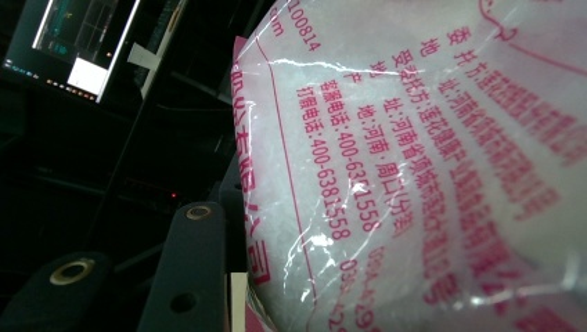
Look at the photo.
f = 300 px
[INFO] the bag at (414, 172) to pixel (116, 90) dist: 1.744 m.
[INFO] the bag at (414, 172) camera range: 0.078 m.
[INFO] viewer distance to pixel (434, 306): 0.060 m.
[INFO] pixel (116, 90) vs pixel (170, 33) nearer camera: Pixel (170, 33).
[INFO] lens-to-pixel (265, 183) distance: 0.085 m.
